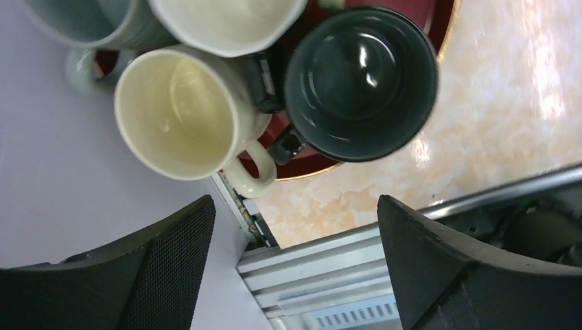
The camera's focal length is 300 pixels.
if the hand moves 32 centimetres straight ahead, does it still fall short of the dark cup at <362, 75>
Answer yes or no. no
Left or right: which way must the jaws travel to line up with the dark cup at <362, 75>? right
